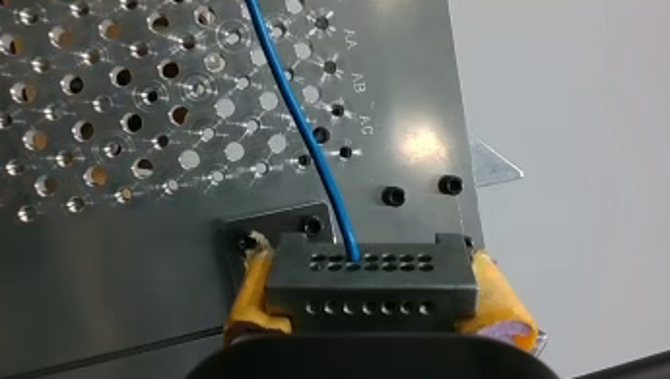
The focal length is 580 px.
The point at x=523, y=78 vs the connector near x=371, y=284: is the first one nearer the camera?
no

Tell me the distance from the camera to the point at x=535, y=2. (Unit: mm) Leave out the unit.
305

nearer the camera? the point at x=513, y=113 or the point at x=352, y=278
point at x=352, y=278

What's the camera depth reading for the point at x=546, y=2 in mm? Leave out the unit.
306

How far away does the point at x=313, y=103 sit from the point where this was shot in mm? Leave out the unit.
270

